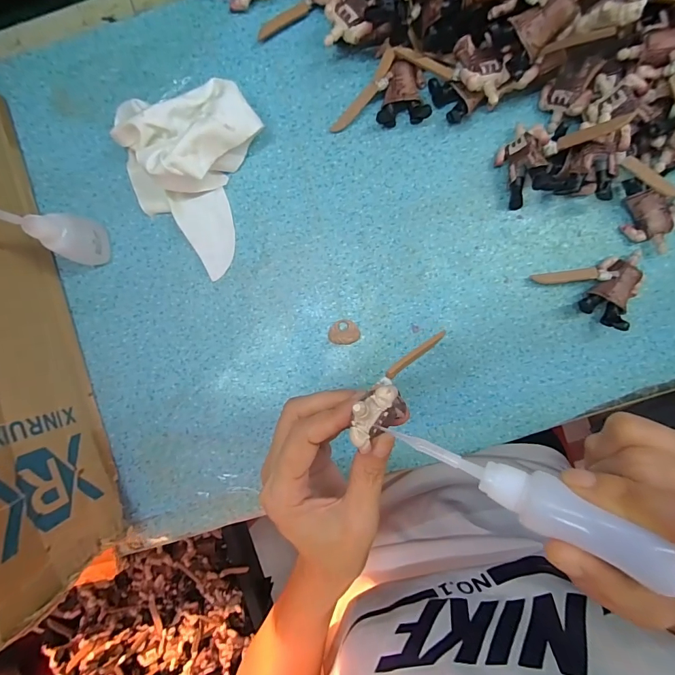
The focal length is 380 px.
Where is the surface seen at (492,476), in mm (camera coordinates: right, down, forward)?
(64, 57, 156)

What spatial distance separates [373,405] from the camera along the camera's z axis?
185mm

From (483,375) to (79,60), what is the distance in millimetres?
413

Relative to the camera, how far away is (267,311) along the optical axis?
1.007 feet

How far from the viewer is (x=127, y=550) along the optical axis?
0.320m

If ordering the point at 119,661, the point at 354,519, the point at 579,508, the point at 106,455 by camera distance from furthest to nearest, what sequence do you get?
the point at 119,661 → the point at 106,455 → the point at 354,519 → the point at 579,508

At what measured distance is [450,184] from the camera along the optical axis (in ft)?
0.977

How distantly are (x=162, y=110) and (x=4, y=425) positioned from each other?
0.758 ft

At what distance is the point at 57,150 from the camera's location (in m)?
0.316

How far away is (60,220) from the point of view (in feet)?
0.872

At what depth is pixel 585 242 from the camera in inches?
11.53

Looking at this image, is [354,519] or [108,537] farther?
[108,537]

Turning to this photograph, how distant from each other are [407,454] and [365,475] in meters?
0.116

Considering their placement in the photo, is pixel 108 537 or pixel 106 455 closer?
pixel 108 537

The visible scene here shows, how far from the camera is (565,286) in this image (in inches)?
11.61

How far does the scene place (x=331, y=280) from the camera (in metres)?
0.305

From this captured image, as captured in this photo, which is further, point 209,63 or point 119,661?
point 119,661

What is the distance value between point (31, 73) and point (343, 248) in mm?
292

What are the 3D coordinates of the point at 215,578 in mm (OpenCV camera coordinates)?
(-170, 335, 539)

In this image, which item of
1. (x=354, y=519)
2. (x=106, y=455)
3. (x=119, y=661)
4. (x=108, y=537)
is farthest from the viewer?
(x=119, y=661)

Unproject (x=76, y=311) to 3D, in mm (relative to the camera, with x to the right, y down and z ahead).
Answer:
(-214, -21, 318)

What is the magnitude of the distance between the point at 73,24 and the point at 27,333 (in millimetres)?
253

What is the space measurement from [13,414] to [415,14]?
1.229 ft
